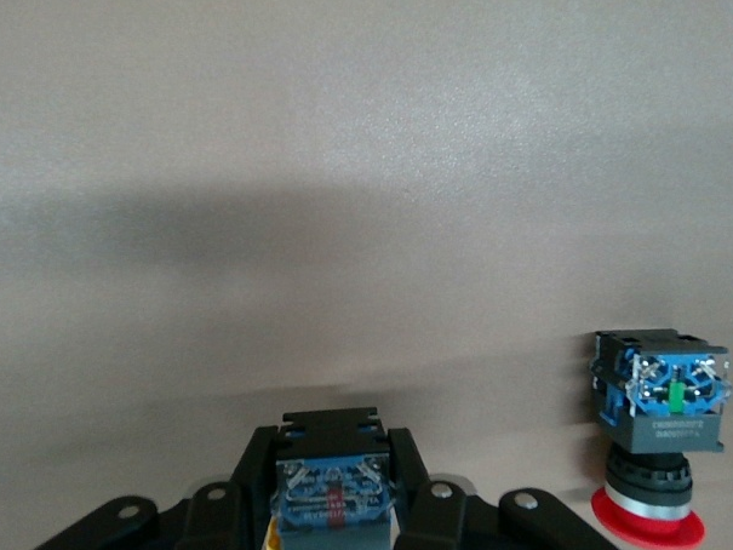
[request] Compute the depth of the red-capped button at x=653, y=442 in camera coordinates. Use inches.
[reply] 6.4 in.
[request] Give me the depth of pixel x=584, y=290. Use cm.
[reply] 17.9 cm.
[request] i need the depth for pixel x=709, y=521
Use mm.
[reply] 205 mm.
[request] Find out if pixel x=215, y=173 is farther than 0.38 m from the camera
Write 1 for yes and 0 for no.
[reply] 0
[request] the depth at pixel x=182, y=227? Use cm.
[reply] 16.7 cm.
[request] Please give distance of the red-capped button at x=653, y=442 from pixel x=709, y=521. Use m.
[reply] 0.084 m.
